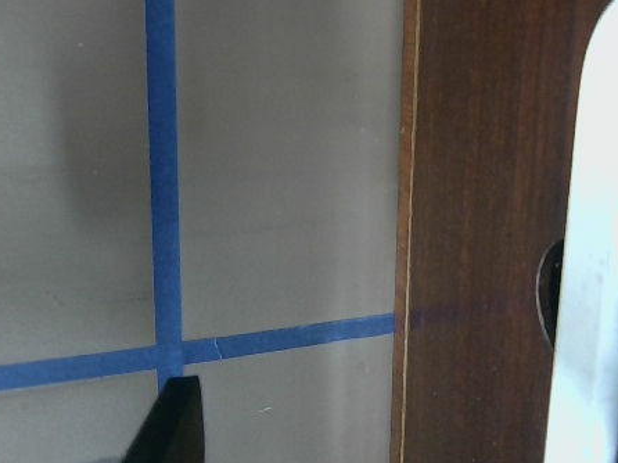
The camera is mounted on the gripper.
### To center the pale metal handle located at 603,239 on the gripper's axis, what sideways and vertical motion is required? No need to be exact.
4 centimeters to the right; 5 centimeters up

